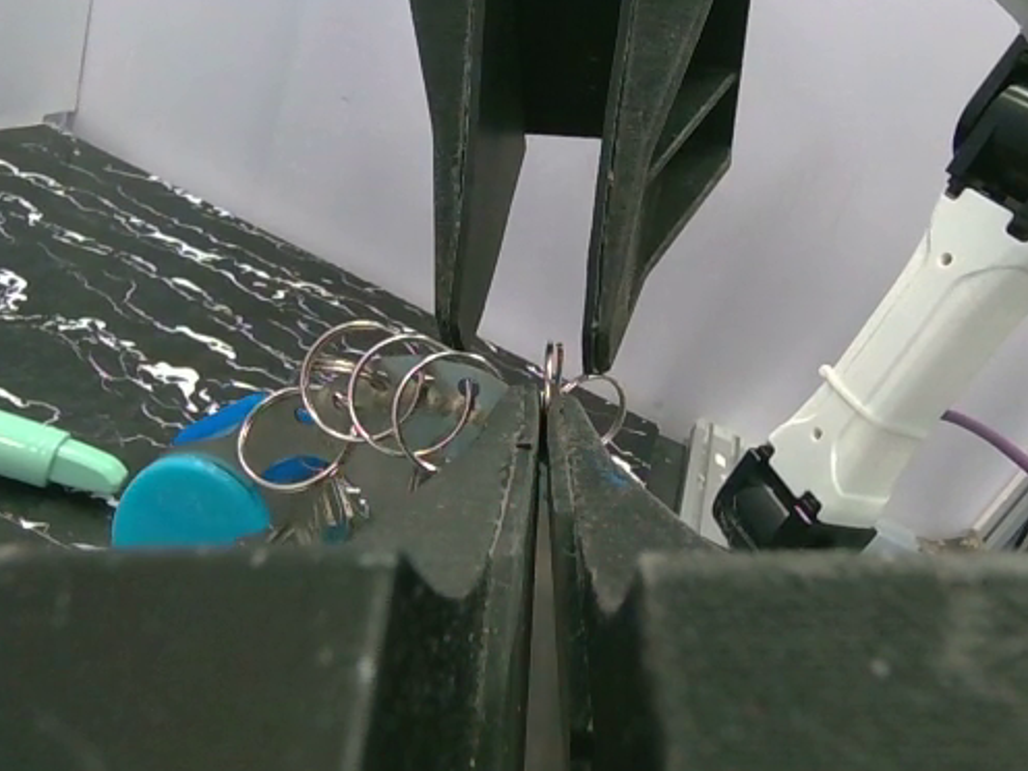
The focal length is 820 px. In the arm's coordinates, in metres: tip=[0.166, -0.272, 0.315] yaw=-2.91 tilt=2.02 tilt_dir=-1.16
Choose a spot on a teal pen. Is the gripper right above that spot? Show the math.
Teal pen: pixel (9, 440)
Where the gripper would land: below the image
Gap right in the image ≈ -0.211 m
Gap up in the image ≈ 0.242 m
Image right, in the arm's axes = (cos(yaw), sin(yaw)) = (cos(-2.91), sin(-2.91)) = (-0.973, -0.230)
Image up, in the arm's axes = (-sin(yaw), cos(yaw)) = (0.230, -0.973)
Move = gap right × image right + gap up × image up = -0.211 × (-0.973, -0.230) + 0.242 × (0.230, -0.973) = (0.261, -0.187) m
New position = tip + move = (0.166, -0.272) + (0.261, -0.187) = (0.427, -0.459) m
Distance to move = √(0.261² + (-0.187)²) = 0.321 m
Lined up (within 0.02 m)? 0.321 ≥ 0.02, so no
